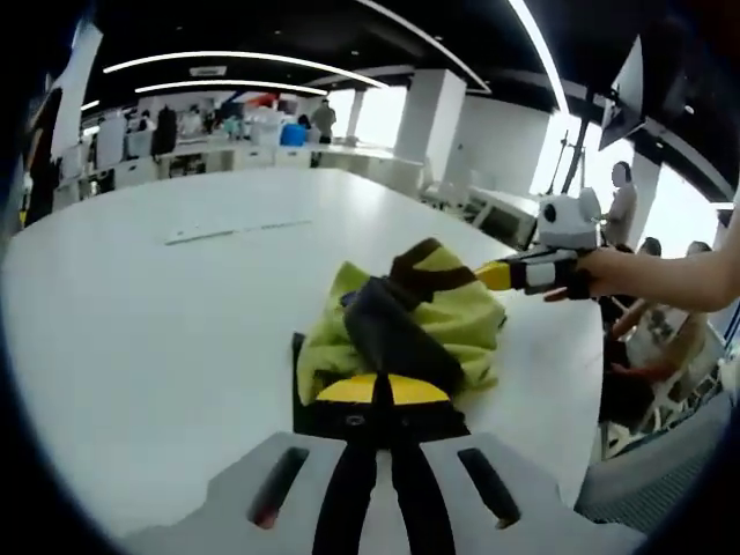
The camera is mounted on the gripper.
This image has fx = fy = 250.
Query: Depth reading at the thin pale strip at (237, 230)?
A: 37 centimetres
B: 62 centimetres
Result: A
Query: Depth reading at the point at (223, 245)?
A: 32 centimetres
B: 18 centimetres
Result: A
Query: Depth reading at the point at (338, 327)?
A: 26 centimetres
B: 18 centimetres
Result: B
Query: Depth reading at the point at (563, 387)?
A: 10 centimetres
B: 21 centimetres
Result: B
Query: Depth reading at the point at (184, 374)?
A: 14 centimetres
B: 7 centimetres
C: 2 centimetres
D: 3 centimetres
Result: A
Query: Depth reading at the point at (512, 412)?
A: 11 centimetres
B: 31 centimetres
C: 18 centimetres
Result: C
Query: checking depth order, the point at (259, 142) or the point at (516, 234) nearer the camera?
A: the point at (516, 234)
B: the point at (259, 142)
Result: B
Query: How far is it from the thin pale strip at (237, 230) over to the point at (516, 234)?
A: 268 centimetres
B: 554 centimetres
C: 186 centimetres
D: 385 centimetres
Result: A
